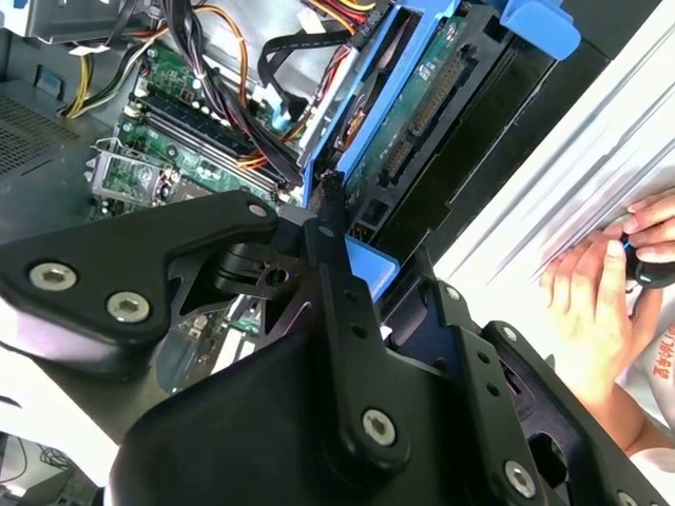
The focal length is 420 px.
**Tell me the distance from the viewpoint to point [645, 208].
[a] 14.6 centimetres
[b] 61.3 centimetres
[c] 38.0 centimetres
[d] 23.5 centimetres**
[c]

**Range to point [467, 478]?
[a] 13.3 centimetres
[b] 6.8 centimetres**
[b]

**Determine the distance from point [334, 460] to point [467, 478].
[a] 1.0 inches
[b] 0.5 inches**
[a]

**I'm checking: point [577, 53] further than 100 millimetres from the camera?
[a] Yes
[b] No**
[a]

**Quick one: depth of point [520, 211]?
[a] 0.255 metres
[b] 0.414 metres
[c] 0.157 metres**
[b]

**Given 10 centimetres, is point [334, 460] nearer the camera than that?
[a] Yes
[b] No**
[a]

